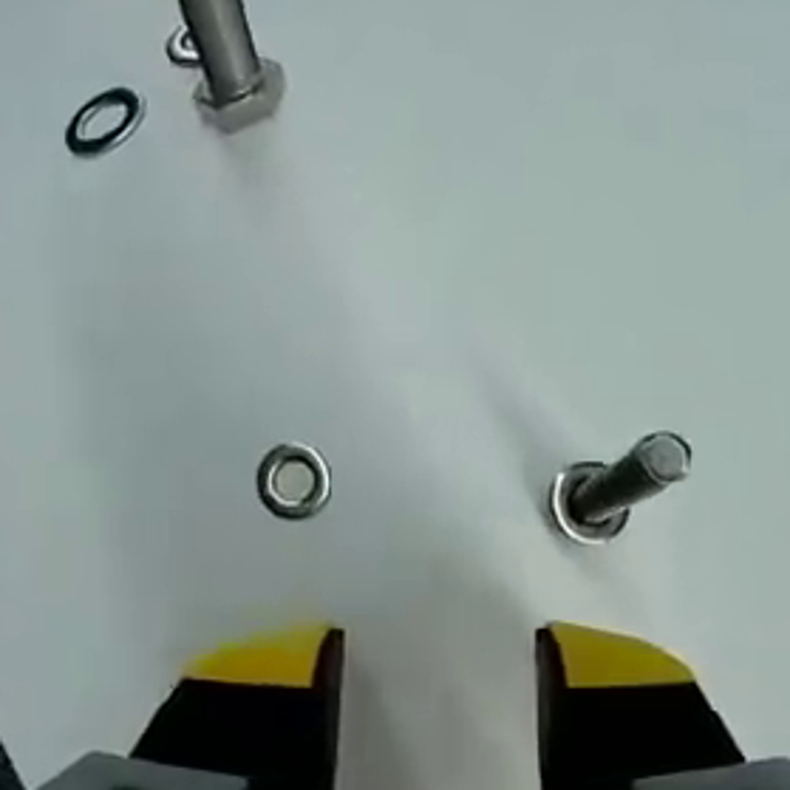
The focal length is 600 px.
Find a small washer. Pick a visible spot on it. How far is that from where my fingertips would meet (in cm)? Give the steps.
Where the fingertips would meet: at (464, 610), depth ≈ 12.8 cm
Small washer: at (284, 457), depth ≈ 15.1 cm
Forward = object depth − fingertip depth = 15.1 − 12.8 = 2.3 cm
Right of the fingertips ≈ -4.5 cm
Down from the fingertips ≈ -3.2 cm
Straight-line distance = √(forward² + right² + down²) = √(2.3² + (-4.5)² + (-3.2)²) = 6.0 cm
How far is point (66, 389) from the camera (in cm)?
16.0
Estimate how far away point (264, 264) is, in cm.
17.2
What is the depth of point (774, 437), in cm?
14.8
